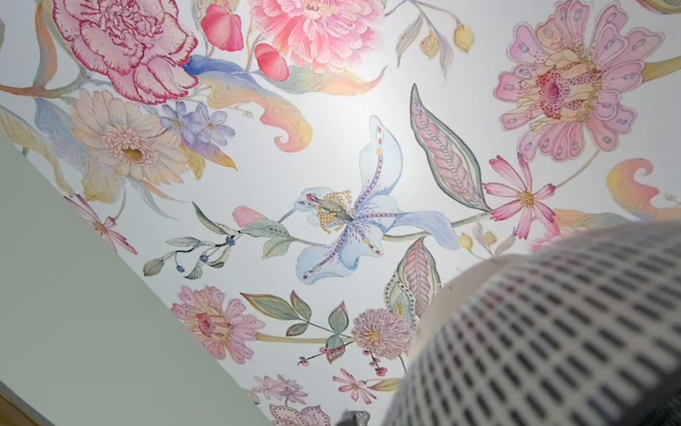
Depth reading at the surface at (424, 308)? Round it.
Answer: Maybe 25 inches.
how far is the surface at (415, 207) from the surface at (423, 291) in real life
Round it.
Answer: My estimate is 5 inches.
Estimate depth: the surface at (415, 207). Round it.
Answer: It's 21 inches away.
How far into the scene is the surface at (30, 114), counting from the camera? Round it.
Answer: Somewhere near 23 inches.
Estimate depth: the surface at (483, 44). Round it.
Answer: Close to 16 inches.
Which is the more faraway one, the surface at (677, 7) or the surface at (423, 291)?
Answer: Farther: the surface at (423, 291)
